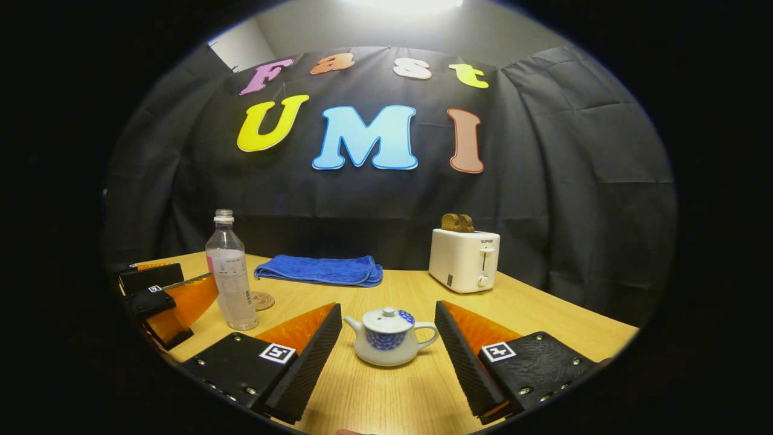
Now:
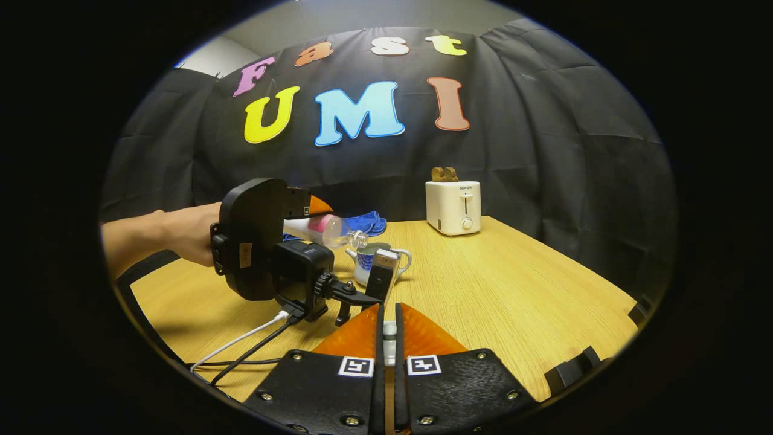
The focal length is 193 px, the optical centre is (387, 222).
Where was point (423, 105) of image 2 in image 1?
[439, 139]
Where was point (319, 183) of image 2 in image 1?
[308, 214]
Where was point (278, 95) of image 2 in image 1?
[284, 102]
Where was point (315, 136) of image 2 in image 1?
[314, 156]
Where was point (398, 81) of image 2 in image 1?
[416, 108]
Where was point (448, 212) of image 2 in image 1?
[463, 268]
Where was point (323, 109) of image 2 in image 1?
[330, 126]
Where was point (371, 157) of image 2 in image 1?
[373, 192]
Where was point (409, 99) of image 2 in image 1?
[425, 130]
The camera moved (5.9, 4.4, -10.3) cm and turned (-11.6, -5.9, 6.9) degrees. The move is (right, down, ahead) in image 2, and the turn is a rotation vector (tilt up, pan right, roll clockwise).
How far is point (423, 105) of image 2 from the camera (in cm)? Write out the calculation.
In image 1: (439, 139)
Lens distortion: too large to triangulate
Depth ≈ 62.4 cm
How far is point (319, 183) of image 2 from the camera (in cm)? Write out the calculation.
In image 1: (308, 214)
Lens distortion: small
Corrected for the turn = (308, 214) rotated by (11.6, 5.9, -6.9) degrees = (326, 183)
Disparity in x = 326 - 319 = 7 px, too small to triangulate
Depth ≈ 69.6 cm
